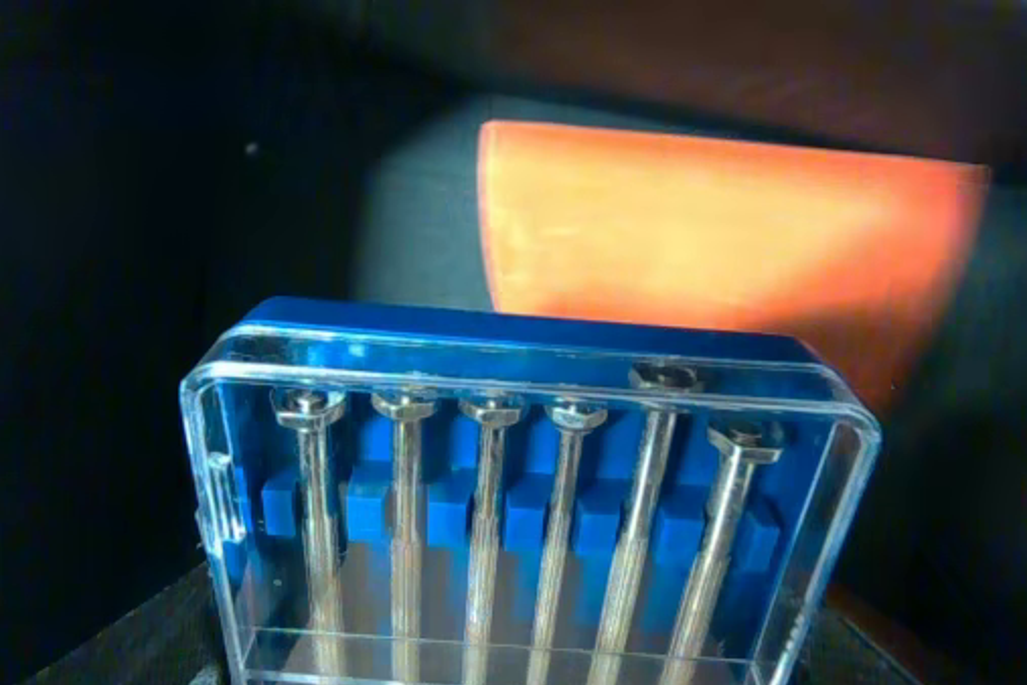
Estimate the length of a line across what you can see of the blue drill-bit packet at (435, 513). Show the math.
Actual size ≈ 6.6 cm
Opposite edges: (197, 513), (853, 513)
Apparent size = 853 - 197 = 656 px
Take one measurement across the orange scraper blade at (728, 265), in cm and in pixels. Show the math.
Actual size ≈ 10.3 cm
Opposite edges: (481, 238), (950, 290)
Apparent size = √((950 - 481)² + (290 - 238)²) = 472 px
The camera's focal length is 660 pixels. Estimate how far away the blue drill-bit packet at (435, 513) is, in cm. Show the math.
Distance = focal length · actual size / apparent size = 660 · 6.6 / 656 = 6.6 cm
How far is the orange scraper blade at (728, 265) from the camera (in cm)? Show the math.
Distance = focal length · actual size / apparent size = 660 · 10.3 / 472 = 14.4 cm
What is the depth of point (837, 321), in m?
0.144
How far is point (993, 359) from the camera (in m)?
0.136
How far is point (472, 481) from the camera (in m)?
0.069
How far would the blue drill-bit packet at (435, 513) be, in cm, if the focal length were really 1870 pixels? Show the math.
Distance = focal length · actual size / apparent size = 1870 · 6.6 / 656 = 18.8 cm
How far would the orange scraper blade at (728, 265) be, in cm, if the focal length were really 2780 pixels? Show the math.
Distance = focal length · actual size / apparent size = 2780 · 10.3 / 472 = 60.7 cm
